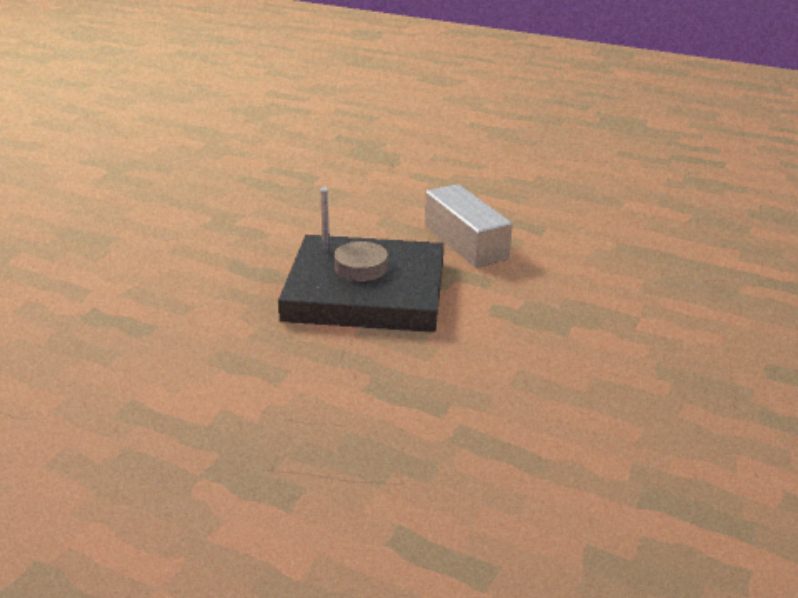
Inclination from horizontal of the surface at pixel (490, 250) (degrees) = 90
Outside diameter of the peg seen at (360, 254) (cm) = 2.7
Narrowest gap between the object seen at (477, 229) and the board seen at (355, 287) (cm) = 1.2
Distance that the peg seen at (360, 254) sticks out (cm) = 0.8
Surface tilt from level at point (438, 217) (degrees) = 90
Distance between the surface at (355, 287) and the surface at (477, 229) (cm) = 7.6
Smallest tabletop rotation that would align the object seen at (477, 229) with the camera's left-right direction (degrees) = 62
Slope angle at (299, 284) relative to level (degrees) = 0
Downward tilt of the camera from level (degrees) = 33
